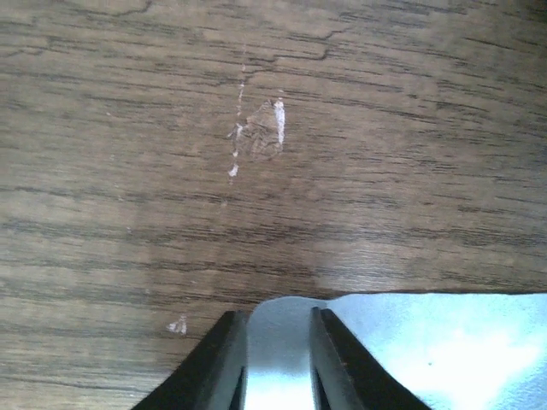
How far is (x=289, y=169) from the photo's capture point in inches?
3.55

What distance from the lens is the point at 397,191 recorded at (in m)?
0.094

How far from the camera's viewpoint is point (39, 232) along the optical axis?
0.088m

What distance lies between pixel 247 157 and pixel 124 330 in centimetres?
6.0

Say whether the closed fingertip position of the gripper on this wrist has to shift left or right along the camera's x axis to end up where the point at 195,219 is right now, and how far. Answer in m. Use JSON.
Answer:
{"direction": "left", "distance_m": 0.023}

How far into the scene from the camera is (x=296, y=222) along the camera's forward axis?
9.3 centimetres

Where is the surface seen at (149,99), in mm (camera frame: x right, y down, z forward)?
(-32, -27, 84)

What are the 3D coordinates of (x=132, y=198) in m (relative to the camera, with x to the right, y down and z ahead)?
(-0.038, -0.002, 0.088)

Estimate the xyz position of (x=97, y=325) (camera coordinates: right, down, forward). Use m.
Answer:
(-0.051, 0.033, 0.094)

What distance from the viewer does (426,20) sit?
8.6 cm

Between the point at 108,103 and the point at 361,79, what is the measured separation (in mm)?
65

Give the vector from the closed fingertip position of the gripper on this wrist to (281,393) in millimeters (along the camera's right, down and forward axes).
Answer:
(1, 22, 6)

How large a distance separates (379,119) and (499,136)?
0.036 metres

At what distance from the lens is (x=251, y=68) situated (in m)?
0.085

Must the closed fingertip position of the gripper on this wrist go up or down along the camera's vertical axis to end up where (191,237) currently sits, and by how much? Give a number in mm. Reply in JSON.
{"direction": "up", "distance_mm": 27}

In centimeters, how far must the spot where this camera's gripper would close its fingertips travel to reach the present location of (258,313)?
0.8

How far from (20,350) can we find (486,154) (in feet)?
0.468

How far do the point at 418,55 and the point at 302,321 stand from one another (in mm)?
80

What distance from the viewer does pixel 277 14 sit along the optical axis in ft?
0.272

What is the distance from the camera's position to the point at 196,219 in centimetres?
9.1

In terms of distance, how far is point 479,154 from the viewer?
9.4cm

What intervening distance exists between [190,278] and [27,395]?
59 millimetres
